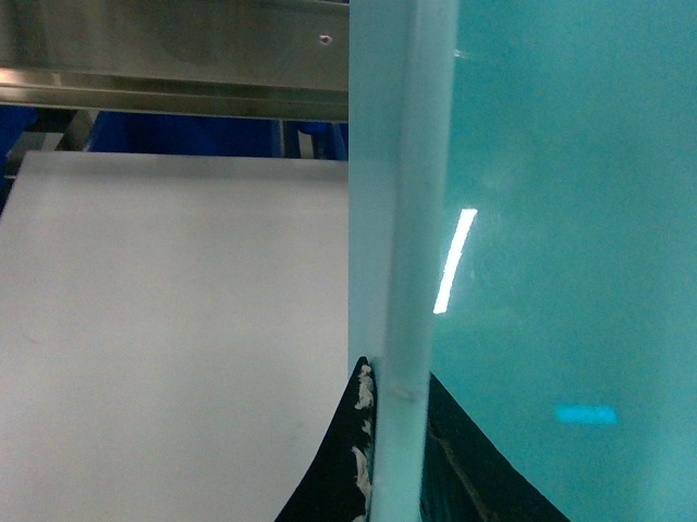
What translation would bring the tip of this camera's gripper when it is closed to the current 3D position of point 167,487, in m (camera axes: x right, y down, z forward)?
(-0.139, 0.129, 0.201)

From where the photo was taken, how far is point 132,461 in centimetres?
30.7

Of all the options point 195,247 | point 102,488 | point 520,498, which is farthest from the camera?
point 195,247

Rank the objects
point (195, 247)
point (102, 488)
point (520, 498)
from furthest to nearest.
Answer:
point (195, 247) → point (102, 488) → point (520, 498)

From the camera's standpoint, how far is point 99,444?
0.310 metres

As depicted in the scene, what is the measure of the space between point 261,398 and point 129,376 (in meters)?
0.104

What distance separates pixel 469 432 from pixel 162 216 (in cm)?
41.9

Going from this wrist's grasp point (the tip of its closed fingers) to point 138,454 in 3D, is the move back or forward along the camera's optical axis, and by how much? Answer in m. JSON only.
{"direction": "forward", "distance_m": 0.210}

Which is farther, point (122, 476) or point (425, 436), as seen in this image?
point (122, 476)

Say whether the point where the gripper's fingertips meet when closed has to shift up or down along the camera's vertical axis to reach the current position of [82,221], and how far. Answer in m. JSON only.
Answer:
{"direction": "up", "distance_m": 0.068}

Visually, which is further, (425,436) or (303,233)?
(303,233)

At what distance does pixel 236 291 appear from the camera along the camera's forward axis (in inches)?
15.61

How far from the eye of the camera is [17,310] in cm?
35.3

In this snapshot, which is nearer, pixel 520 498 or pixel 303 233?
pixel 520 498

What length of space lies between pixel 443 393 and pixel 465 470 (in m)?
0.017

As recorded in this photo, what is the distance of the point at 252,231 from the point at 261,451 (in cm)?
21.0

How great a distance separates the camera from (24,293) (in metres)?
0.362

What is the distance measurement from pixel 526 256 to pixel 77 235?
40.5 cm

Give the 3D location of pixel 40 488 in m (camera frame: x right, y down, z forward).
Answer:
(-0.206, 0.145, 0.287)

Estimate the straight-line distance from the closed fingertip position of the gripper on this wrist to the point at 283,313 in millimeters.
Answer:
301

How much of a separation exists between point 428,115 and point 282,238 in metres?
0.378

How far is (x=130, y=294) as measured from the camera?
1.243ft

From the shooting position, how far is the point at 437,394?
0.079 metres

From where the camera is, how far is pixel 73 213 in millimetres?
415

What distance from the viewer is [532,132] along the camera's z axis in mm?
152

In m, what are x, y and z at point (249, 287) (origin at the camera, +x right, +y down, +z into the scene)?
(-0.097, 0.017, 0.401)

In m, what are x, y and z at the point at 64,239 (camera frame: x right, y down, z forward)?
(-0.265, -0.027, 0.399)
